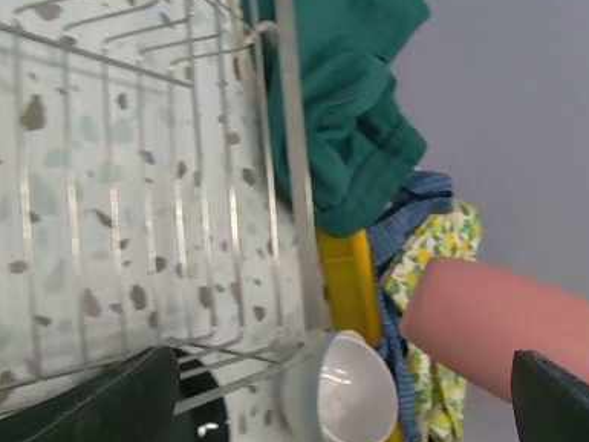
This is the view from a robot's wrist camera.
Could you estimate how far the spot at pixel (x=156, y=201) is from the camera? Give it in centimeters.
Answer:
47.2 centimetres.
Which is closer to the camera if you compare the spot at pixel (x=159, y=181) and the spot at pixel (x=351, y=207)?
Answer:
The spot at pixel (x=159, y=181).
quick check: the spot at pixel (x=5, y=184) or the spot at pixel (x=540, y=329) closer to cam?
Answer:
The spot at pixel (x=540, y=329).
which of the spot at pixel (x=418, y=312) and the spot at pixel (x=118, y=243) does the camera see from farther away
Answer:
The spot at pixel (x=118, y=243).
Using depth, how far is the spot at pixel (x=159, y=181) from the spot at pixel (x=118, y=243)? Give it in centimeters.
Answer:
6.6 centimetres.
